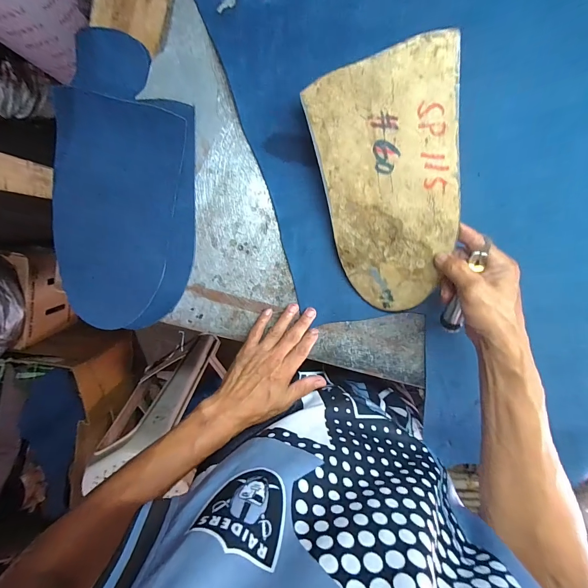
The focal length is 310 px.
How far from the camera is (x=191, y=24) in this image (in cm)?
38.1

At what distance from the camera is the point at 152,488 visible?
0.325 m

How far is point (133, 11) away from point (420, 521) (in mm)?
608

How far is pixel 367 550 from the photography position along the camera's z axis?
0.207 m

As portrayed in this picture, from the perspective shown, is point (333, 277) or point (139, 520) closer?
point (139, 520)

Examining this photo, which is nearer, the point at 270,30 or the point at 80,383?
the point at 270,30

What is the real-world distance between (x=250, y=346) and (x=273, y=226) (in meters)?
0.162

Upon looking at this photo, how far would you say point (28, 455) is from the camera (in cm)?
120.1

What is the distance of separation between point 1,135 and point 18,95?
5.45 inches

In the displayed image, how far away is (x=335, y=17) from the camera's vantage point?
384 mm

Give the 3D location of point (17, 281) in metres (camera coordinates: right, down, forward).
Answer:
(-0.928, -0.043, 1.051)

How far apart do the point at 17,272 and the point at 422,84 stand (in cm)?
128.5

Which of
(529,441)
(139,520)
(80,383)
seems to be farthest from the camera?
(80,383)

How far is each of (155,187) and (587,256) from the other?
58.2 centimetres

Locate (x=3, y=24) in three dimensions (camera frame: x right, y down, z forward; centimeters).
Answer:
(-53.9, -50.1, 58.3)

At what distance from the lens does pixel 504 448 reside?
0.320 metres

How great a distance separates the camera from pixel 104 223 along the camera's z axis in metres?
0.408

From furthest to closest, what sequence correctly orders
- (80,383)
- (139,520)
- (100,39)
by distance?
(80,383) > (100,39) > (139,520)

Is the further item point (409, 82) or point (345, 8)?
point (345, 8)

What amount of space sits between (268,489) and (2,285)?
1.202 m

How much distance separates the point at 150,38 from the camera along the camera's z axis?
1.253ft

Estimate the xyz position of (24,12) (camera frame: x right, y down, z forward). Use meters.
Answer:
(-0.480, -0.500, 0.559)

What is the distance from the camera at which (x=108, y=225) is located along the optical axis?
0.408 m
